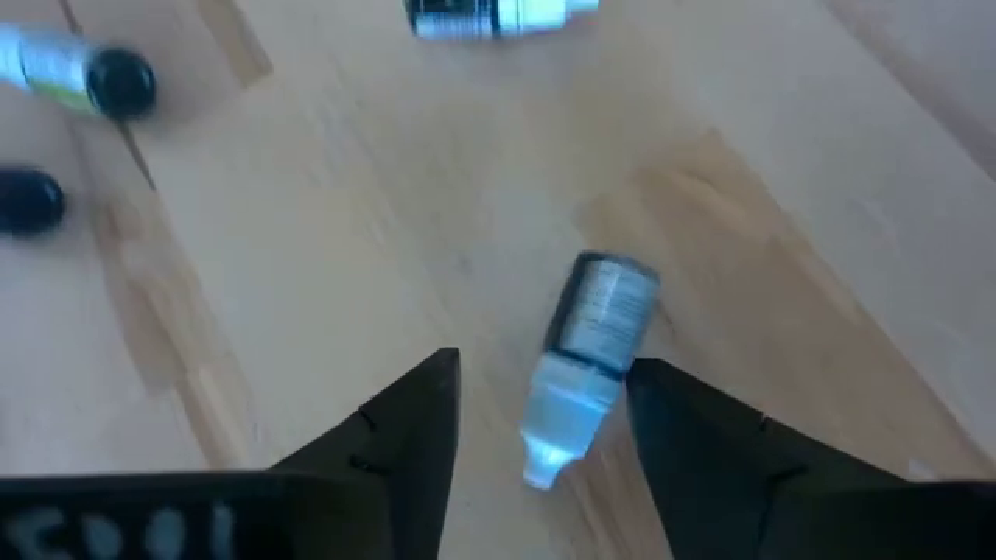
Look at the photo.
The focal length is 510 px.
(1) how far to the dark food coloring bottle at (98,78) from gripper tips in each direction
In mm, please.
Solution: It's 113 millimeters left, 62 millimeters up and 40 millimeters forward.
